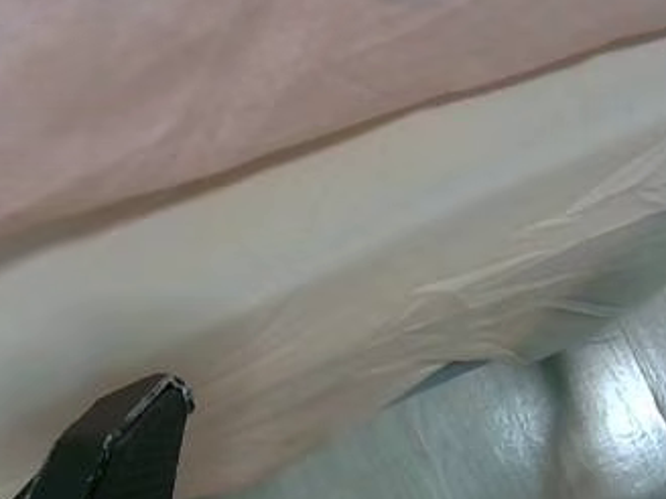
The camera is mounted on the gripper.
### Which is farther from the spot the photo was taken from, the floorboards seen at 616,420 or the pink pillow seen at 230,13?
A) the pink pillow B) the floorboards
B)

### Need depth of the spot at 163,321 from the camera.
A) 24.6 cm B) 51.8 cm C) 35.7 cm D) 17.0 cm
A)

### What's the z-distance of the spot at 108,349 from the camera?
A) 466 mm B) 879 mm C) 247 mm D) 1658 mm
C)

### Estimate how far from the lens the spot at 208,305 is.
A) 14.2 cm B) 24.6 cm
B)

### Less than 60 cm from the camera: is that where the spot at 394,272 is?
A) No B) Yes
B)

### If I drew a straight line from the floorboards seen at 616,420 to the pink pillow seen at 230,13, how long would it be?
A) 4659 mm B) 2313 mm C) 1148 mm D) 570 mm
D)

